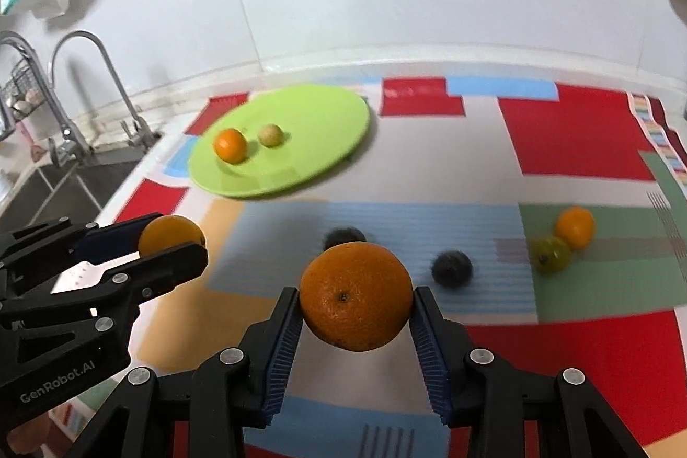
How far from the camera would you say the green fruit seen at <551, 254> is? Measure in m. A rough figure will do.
0.19

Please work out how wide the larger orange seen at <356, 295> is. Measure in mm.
38

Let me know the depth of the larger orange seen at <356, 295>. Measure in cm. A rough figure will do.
10

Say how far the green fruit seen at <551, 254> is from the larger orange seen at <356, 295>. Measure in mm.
158

